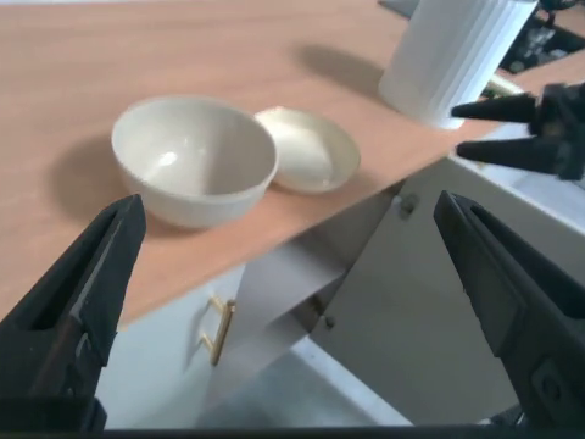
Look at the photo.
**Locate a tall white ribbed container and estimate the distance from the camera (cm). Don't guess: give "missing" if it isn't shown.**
column 453, row 55, 57.1 centimetres

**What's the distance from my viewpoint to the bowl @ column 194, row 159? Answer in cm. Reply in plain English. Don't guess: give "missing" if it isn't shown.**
About 40.7 centimetres from the camera.

